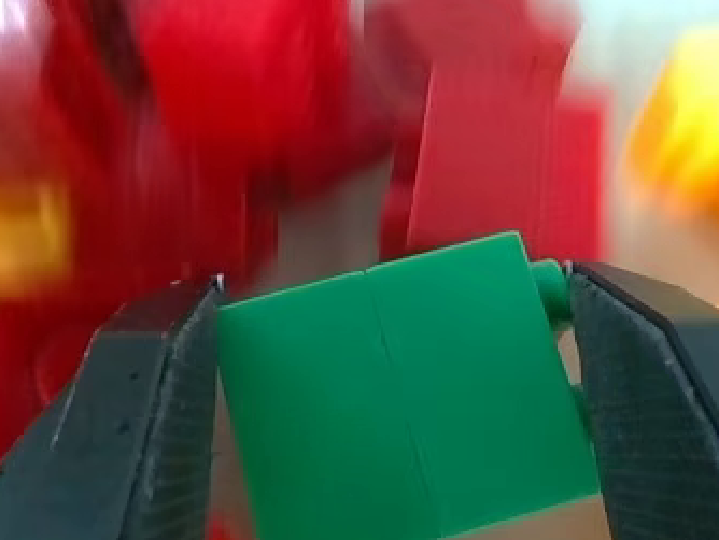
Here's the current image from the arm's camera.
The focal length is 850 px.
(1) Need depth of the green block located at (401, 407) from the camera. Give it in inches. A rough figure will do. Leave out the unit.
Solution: 4
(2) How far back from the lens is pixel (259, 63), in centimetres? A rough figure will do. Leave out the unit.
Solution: 11
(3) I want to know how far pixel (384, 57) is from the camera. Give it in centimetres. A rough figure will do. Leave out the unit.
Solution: 14
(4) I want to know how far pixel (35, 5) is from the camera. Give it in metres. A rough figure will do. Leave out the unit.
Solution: 0.12
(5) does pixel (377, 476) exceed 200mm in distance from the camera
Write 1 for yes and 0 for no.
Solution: 0
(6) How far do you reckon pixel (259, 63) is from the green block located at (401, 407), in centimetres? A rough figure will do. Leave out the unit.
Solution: 5
